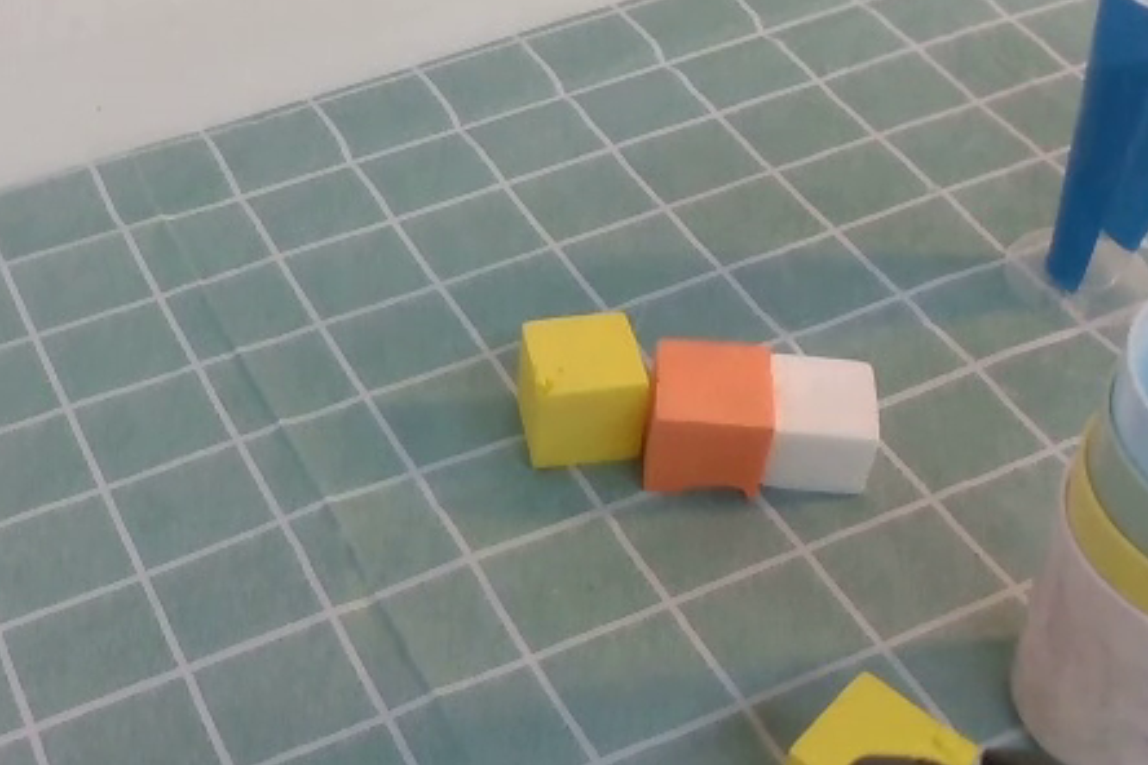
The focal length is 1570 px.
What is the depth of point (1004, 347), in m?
0.55
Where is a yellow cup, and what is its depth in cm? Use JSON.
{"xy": [1118, 559], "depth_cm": 37.3}
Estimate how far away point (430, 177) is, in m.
0.62
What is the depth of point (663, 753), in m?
0.45
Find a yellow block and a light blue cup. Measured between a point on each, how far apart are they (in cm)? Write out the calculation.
Yellow block: pixel (585, 383), depth ≈ 49.6 cm
Light blue cup: pixel (1141, 363), depth ≈ 35.0 cm
Offset across the image ≈ 10.1 cm
Depth offset = 49.6 - 35.0 = 14.6 cm
Distance = sqrt(offset across the image^2 + depth offset^2) = sqrt(10.1^2 + 14.6^2) = 17.8 cm
